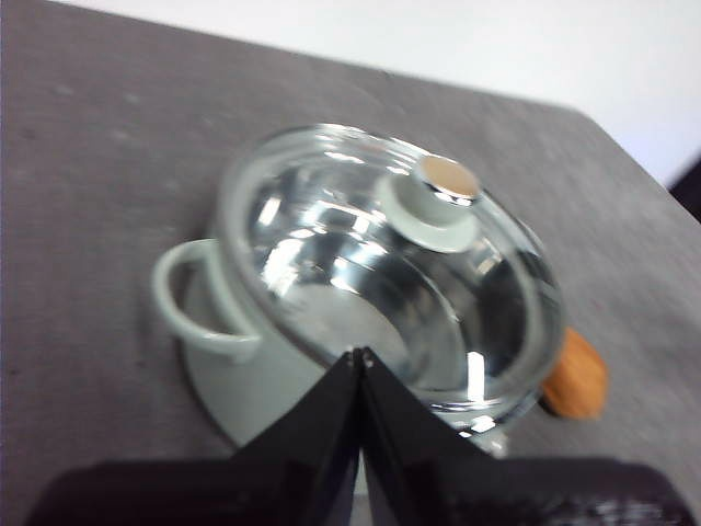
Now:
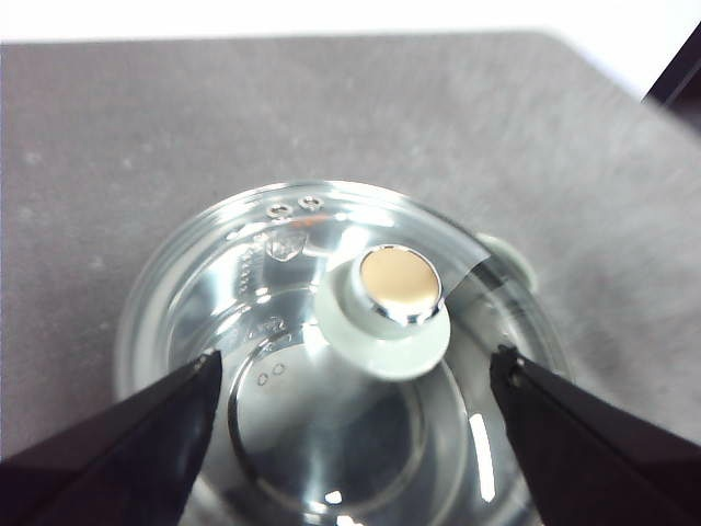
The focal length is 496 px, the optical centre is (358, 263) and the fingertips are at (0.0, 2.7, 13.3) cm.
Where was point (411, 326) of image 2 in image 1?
[452, 203]
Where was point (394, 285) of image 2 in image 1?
[444, 181]
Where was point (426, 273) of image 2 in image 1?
[468, 182]
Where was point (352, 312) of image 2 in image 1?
[406, 199]
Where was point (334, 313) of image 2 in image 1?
[391, 202]
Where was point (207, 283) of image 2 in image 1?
[291, 182]
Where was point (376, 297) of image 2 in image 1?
[430, 181]
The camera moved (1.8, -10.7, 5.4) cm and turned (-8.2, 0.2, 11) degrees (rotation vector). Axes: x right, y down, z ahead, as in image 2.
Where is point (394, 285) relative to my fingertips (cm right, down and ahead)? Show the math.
In image 1: (444, 181)
Lens distortion: small
Without the rotation = (444, 181) rotated by (8.2, -0.2, -11) degrees = (421, 91)
Disparity in y = 91 − 285 = -194 px
Pixels from centre = 91 − 263 = -172 px
Depth = (focal length × move down − pixels from centre × move ahead) / disparity = (496 × (-10.7) − (-172) × 5.4) / (-194) = (-5307.2 − (-928.8)) / (-194) = -4378.4 / (-194) = 22.6 cm
Right of the camera = (x − centre x) × depth / focal length = (394 − 358) × 22.6 / 496 = 1.6 cm
Down from the camera = (y − centre y) × depth / focal length = (285 − 263) × 22.6 / 496 = 1.0 cm
Offset = (right, down, depth) − fingertips = (1.6, 1.0, 22.6) − (0.0, 2.7, 13.3) = (1.6, -1.7, 9.3) cm
Between the fingers? no
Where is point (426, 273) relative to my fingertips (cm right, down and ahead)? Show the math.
In image 1: (468, 182)
Lens distortion: small
Without the rotation = (468, 182) rotated by (8.2, -0.2, -11) degrees = (445, 87)
Disparity in y = 87 − 273 = -186 px
Pixels from centre = 87 − 263 = -176 px
Depth = (focal length × move down − pixels from centre × move ahead) / disparity = (496 × (-10.7) − (-176) × 5.4) / (-186) = (-5307.2 − (-950.4)) / (-186) = -4356.8 / (-186) = 23.4 cm
Right of the camera = (x − centre x) × depth / focal length = (426 − 358) × 23.4 / 496 = 3.2 cm
Down from the camera = (y − centre y) × depth / focal length = (273 − 263) × 23.4 / 496 = 0.5 cm
Offset = (right, down, depth) − fingertips = (3.2, 0.5, 23.4) − (0.0, 2.7, 13.3) = (3.2, -2.2, 10.1) cm
Between the fingers? no
